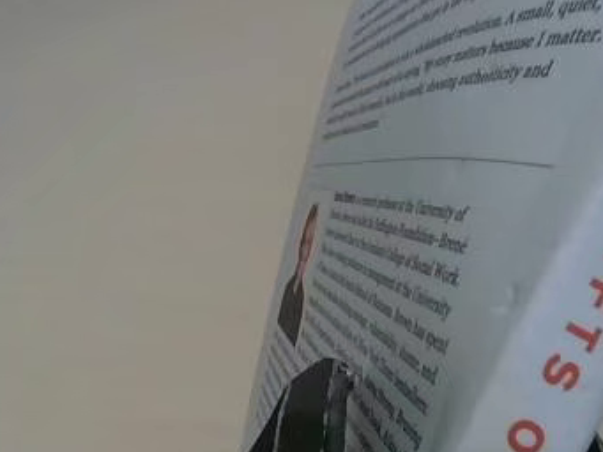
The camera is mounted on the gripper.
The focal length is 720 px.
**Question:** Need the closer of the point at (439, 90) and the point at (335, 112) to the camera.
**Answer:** The point at (439, 90) is closest.

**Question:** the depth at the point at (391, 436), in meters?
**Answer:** 0.084m or so.

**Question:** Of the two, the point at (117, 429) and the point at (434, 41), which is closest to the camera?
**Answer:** The point at (434, 41) is the nearer one.

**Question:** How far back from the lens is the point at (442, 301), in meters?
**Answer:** The depth is 0.086m.

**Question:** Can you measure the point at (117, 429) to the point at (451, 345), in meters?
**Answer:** I get 0.422m.

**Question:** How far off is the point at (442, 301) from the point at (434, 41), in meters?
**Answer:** Looks like 0.057m.

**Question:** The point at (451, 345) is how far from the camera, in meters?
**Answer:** It's roughly 0.077m from the lens.

